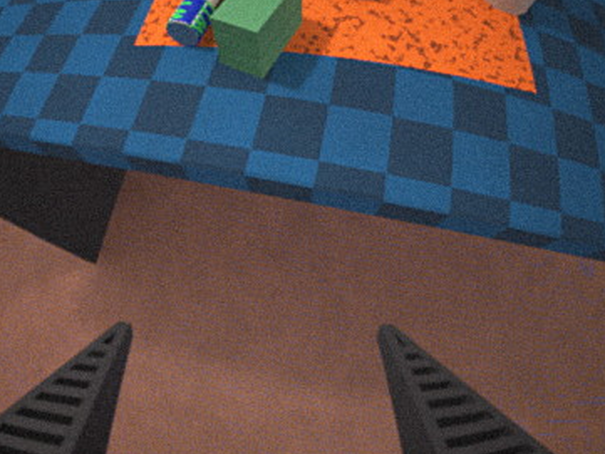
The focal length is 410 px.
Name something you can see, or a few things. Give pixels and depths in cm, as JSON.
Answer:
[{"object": "battery", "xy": [196, 10], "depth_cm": 23.6}, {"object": "block", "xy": [258, 19], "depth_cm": 20.9}]

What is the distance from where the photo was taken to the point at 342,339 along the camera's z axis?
956 mm

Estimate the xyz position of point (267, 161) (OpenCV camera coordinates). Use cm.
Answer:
(-2.0, -3.7, 23.1)

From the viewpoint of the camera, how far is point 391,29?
0.263 m

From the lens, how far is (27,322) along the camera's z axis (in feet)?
3.064

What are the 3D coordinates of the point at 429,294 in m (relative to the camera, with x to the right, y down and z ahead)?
(0.322, 0.169, 0.991)

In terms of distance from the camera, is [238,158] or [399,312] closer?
[238,158]

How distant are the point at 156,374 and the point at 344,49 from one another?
2.964 feet

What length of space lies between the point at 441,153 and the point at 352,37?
101 millimetres

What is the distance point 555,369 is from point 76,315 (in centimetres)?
129.8

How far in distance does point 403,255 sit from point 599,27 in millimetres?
780

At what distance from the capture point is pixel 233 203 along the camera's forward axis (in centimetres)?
104.8

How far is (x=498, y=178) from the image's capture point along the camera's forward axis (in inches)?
9.13

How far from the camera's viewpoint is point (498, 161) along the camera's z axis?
0.772 feet

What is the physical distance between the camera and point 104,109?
0.790ft

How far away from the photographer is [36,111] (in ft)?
0.790
